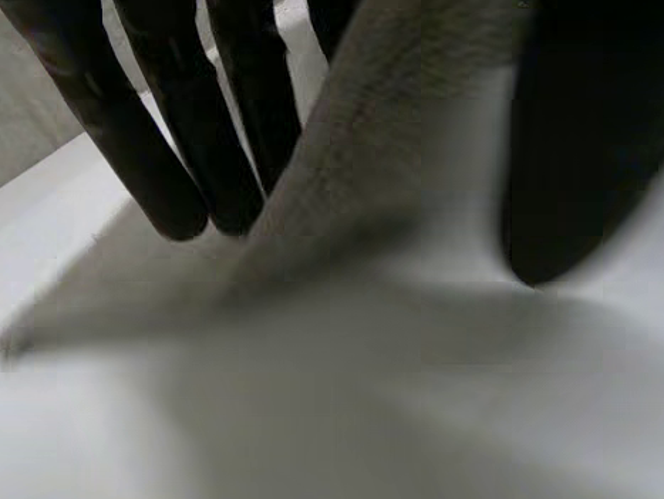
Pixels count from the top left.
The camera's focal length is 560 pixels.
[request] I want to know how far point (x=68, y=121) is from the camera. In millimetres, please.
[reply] About 548 mm.
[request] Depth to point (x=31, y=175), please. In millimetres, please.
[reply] 497 mm from the camera.
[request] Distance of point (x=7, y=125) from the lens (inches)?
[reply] 20.4 in, roughly.
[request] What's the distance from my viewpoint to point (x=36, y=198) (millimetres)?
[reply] It's roughly 425 mm from the lens.
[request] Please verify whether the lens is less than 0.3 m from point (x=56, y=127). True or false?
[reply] false
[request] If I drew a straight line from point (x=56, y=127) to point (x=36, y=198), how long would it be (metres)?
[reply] Around 0.149 m.
